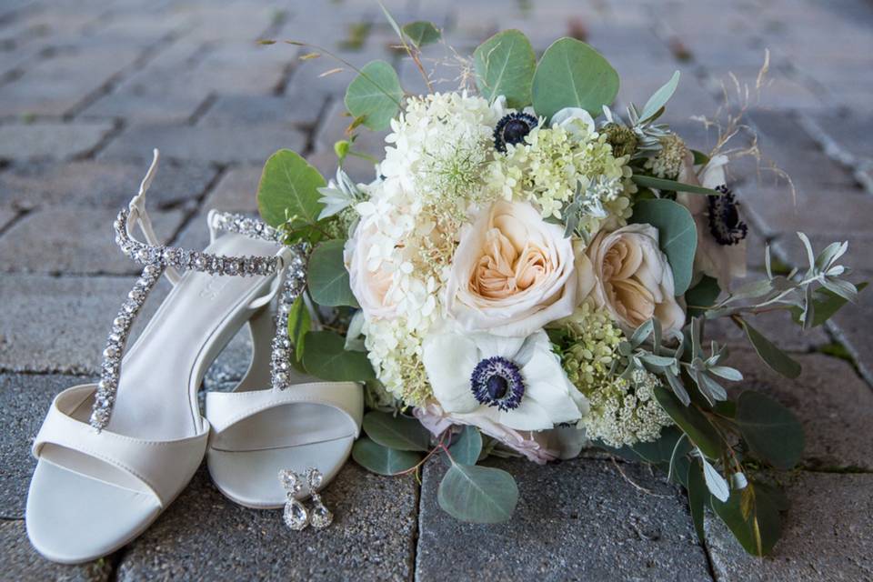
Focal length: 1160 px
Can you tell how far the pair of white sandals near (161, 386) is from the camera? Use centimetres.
~64.9 centimetres

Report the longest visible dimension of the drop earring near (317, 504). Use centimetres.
~3.2 centimetres

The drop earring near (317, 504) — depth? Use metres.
~0.619 metres

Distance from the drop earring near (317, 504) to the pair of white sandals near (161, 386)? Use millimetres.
~112 millimetres

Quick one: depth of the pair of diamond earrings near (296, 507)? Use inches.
~24.2 inches

